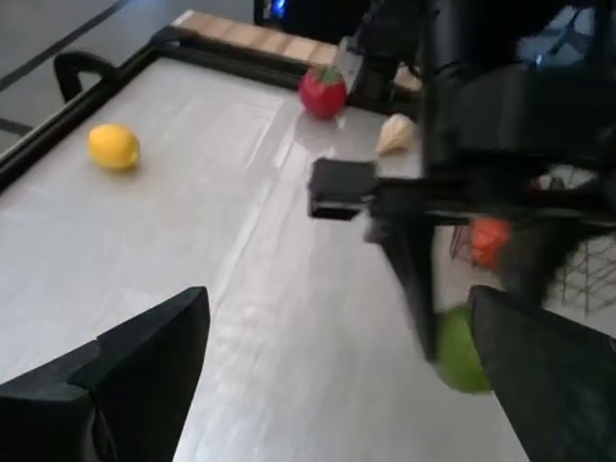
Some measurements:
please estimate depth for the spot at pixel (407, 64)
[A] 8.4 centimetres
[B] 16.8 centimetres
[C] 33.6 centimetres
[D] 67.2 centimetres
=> D
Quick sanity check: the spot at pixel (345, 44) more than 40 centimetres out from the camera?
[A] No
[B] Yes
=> B
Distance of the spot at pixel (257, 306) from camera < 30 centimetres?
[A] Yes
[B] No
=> B
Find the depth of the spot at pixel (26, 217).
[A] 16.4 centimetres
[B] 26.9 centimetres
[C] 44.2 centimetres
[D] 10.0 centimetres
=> C
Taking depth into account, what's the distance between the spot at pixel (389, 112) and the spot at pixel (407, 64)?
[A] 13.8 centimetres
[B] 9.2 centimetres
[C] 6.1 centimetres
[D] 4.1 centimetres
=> B
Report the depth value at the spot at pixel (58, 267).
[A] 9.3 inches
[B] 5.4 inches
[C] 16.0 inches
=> C
